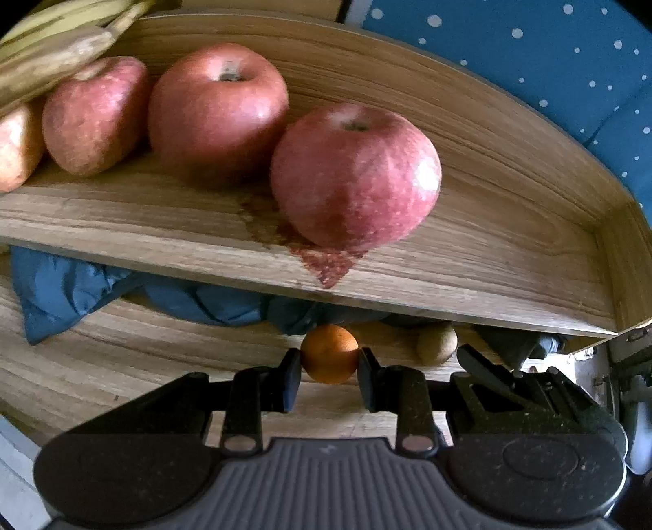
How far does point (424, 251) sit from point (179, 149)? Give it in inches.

Just about 4.9 in.

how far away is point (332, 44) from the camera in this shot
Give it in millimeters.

Around 117 mm.

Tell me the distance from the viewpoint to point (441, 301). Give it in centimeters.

14.2 cm.

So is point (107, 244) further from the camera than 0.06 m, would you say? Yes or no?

Yes

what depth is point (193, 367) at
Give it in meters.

The camera is 0.162 m from point (193, 367).

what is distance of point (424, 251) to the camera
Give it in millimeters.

I'd estimate 150 mm.

